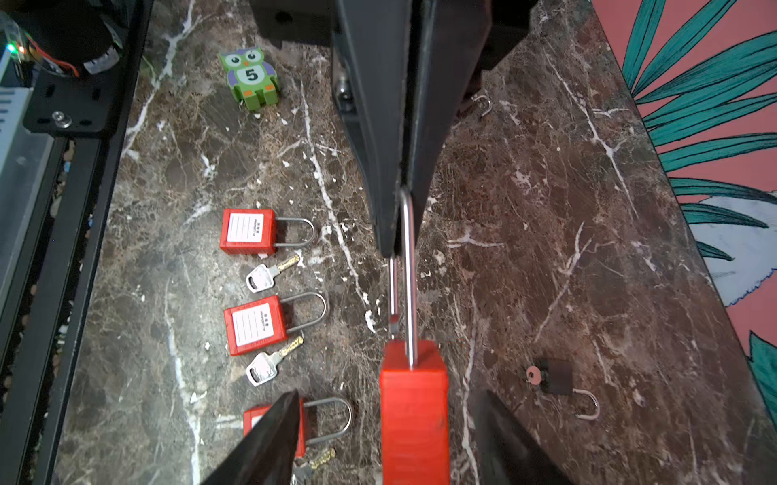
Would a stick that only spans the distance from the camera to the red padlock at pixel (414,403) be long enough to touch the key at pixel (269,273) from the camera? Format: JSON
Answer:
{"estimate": "no"}
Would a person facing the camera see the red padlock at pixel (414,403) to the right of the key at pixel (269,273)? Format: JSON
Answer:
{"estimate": "no"}
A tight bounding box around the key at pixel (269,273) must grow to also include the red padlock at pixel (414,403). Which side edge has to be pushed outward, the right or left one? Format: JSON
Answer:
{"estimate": "right"}
